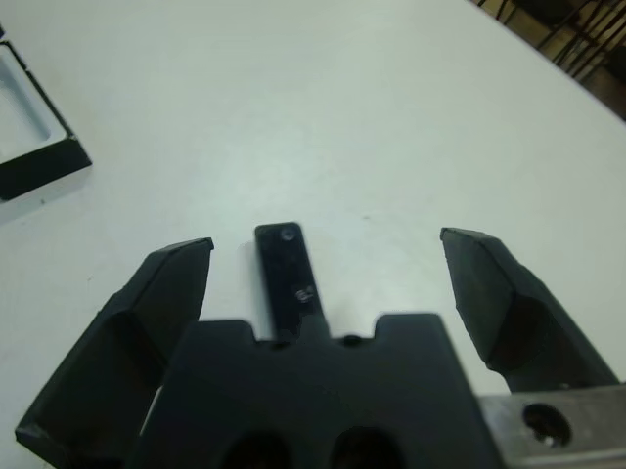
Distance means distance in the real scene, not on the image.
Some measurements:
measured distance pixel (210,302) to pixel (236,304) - 13mm
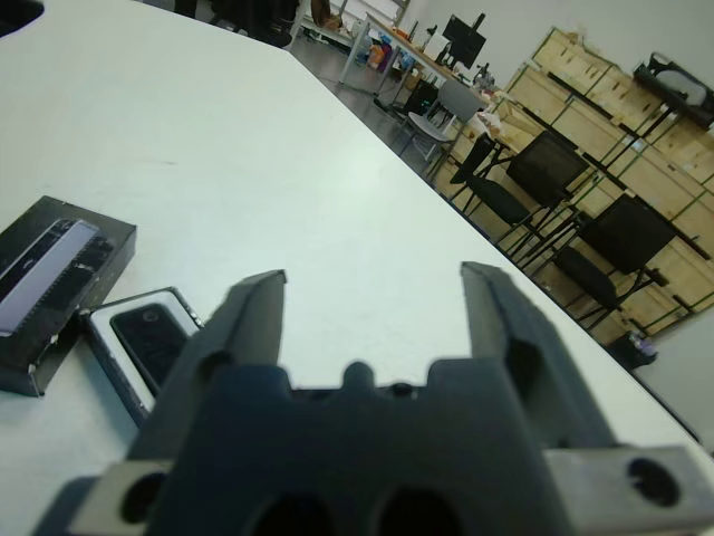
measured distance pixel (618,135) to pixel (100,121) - 3163mm
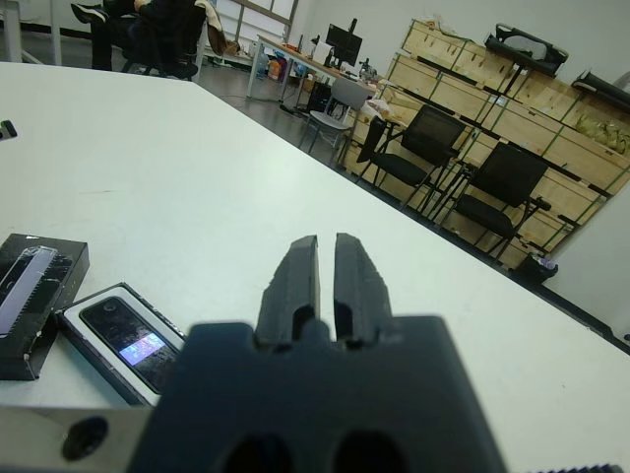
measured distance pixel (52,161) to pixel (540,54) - 3178mm
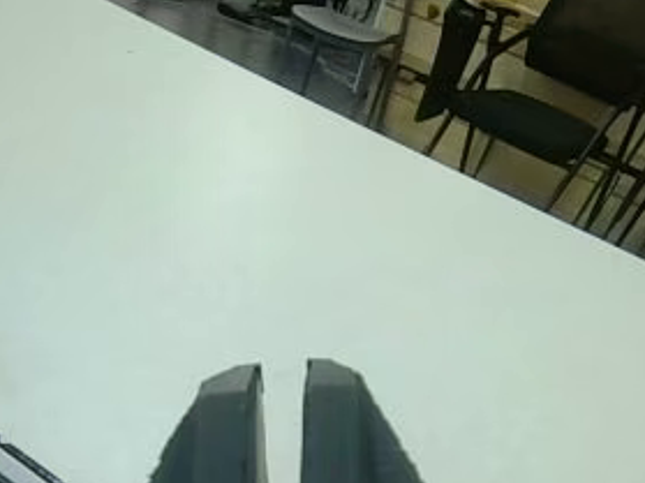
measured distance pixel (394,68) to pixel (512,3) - 518mm
